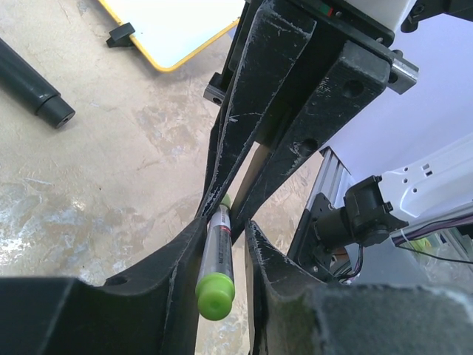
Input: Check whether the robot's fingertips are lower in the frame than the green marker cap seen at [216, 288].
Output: No.
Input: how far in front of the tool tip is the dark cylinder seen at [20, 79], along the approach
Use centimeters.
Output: The axial distance from the jaws to the dark cylinder seen at [20, 79] is 15.6 cm.
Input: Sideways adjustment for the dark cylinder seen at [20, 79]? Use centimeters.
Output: The left-right offset of the dark cylinder seen at [20, 79] with respect to the end effector is 18.7 cm to the left.
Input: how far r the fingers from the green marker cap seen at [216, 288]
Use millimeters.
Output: From the fingertips, the distance to the green marker cap seen at [216, 288] comes to 75 mm.
